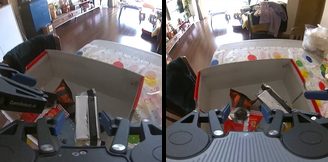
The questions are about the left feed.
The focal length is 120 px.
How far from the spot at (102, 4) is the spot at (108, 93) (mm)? That's roughly 4496 mm.
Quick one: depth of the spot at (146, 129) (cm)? Maybe 7 cm.
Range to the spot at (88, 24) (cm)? Its depth is about 270 cm.
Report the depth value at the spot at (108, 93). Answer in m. Roughly 0.33 m from the viewpoint.
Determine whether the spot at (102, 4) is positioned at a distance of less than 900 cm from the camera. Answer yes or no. yes
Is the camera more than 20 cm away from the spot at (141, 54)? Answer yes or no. yes
